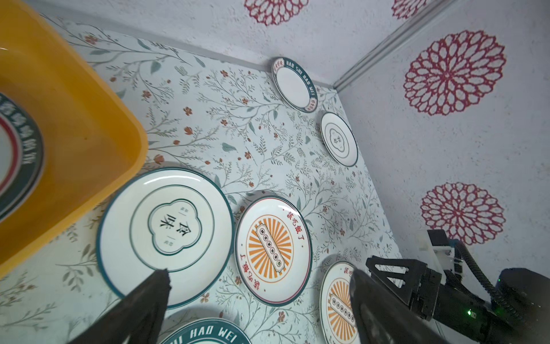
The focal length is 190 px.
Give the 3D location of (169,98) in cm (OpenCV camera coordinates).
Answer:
(-16.4, -12.5, 35.5)

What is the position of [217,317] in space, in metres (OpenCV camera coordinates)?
(-0.061, 0.204, 0.285)

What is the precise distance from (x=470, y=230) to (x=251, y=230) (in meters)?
0.657

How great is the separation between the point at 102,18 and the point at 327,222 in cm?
60.2

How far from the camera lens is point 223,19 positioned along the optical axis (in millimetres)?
428

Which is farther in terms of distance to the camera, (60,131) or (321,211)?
(321,211)

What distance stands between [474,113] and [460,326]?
0.524 meters

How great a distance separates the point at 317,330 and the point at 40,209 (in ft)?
1.529

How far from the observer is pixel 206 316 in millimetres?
278

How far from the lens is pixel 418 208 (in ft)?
2.089

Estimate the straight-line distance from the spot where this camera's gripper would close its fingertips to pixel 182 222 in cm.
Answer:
23.3

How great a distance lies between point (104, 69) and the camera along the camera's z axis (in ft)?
1.016

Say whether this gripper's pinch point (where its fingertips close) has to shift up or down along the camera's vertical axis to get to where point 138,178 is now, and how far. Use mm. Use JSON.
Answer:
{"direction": "up", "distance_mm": 41}

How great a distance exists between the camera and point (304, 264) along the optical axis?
387 millimetres

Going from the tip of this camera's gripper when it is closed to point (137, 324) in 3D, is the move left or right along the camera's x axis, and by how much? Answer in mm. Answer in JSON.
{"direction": "left", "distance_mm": 44}

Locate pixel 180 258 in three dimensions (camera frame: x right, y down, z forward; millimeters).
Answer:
(-113, 119, 279)

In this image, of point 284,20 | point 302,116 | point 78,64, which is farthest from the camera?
point 302,116

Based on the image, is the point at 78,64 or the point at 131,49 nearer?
the point at 78,64

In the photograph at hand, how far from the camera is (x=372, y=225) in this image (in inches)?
23.32

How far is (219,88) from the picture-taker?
0.429m

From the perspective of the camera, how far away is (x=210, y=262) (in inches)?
11.62

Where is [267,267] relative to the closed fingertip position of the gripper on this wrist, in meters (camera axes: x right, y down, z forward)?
(0.018, 0.114, 0.255)

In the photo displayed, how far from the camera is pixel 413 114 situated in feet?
2.055

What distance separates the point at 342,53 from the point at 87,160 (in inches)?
29.07

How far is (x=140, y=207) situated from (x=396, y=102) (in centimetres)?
79.9

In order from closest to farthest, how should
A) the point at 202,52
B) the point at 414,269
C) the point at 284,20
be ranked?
the point at 414,269, the point at 202,52, the point at 284,20

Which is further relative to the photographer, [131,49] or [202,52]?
[202,52]
